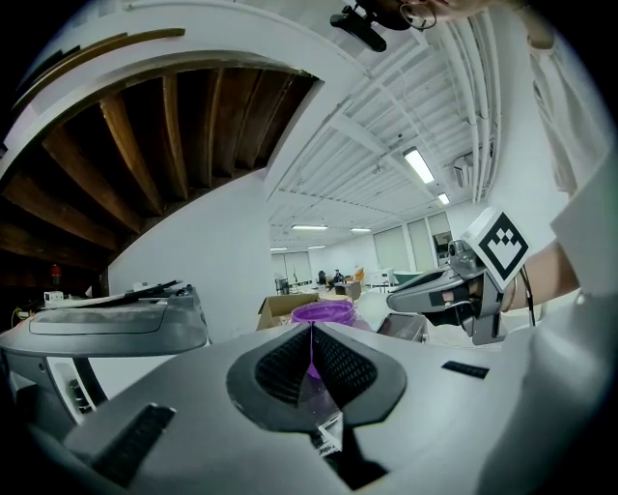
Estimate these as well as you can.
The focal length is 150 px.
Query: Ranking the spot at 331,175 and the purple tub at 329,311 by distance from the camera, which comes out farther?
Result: The spot at 331,175.
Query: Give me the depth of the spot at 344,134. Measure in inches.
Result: 59.4 inches.
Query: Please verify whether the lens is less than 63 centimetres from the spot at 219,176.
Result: No.
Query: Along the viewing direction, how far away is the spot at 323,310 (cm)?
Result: 43.2 centimetres.
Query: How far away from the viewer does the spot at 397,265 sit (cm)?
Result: 467.2 centimetres.
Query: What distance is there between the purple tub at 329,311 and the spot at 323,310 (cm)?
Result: 2.1 centimetres.
